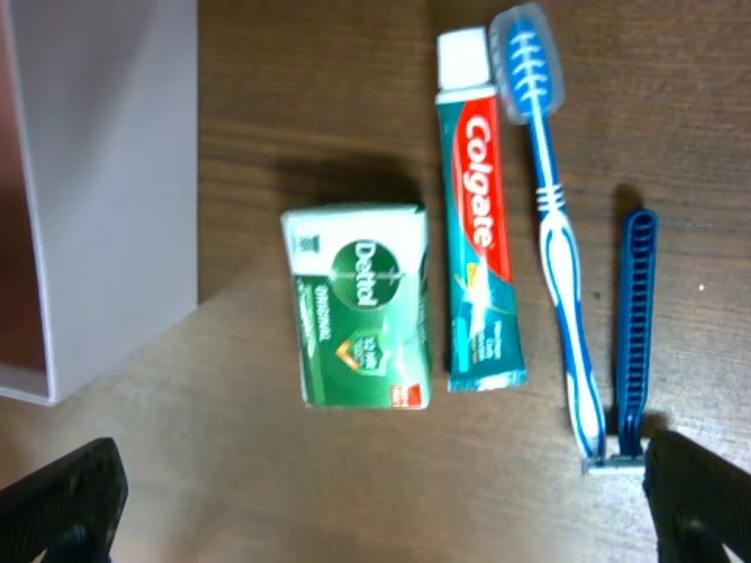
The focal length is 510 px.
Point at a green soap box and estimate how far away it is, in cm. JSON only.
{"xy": [357, 307], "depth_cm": 20.1}
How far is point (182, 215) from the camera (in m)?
0.226
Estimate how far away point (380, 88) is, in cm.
20.3
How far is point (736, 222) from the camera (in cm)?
18.9
